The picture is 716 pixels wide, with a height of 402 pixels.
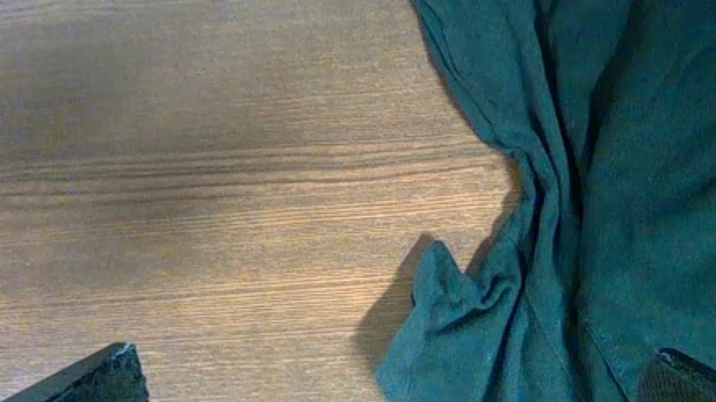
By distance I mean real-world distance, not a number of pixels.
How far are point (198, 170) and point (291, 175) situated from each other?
0.069m

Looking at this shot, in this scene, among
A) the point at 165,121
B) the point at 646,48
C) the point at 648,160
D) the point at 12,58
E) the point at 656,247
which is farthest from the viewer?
the point at 12,58

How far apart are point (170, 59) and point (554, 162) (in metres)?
0.304

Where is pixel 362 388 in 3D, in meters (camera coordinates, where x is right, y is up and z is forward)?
(0.003, -0.115, 0.331)

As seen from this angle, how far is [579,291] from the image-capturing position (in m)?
0.296

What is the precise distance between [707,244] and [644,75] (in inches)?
4.84

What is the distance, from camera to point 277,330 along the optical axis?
34.8 centimetres

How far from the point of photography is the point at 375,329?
1.121ft

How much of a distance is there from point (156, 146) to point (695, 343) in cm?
37.6

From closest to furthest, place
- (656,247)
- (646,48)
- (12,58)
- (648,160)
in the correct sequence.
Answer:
(656,247) < (648,160) < (646,48) < (12,58)

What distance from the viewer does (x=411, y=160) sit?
0.377m

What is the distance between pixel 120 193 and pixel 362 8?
0.762ft

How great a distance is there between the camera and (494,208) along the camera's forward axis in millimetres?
359

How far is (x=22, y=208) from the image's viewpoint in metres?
0.396

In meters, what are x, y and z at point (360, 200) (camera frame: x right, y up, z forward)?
(0.003, 0.001, 0.371)

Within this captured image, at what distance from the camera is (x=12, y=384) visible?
35.4cm

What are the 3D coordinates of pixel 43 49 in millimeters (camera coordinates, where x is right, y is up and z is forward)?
(-256, 124, 442)

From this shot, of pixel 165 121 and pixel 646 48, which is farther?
pixel 165 121

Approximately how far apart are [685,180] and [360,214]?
8.32 inches

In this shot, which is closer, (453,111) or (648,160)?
(648,160)

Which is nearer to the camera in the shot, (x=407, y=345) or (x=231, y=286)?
(x=407, y=345)

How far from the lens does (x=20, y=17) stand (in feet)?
1.497

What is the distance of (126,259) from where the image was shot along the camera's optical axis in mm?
374
